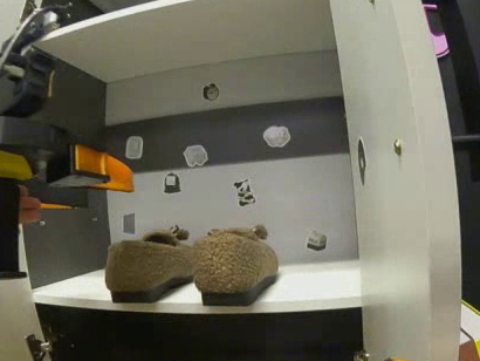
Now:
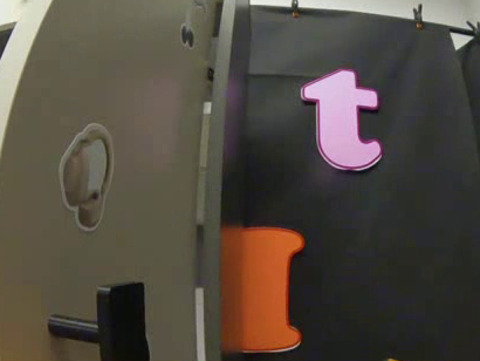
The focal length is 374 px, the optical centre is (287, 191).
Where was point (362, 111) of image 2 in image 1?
[429, 14]
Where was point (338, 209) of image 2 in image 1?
hidden
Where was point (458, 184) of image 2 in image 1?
out of view
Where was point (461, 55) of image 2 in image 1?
out of view
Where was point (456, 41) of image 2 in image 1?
out of view
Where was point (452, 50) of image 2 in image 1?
out of view
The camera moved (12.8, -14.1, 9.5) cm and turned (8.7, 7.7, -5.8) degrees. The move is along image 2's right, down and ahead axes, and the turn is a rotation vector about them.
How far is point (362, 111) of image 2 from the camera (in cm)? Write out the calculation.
Match in image 1: (429, 14)
Lens distortion: too large to triangulate
Estimated depth ≈ 83.1 cm
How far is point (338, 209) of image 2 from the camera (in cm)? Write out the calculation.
Match in image 1: hidden, so can't triangulate
Estimated depth ≈ 77.6 cm
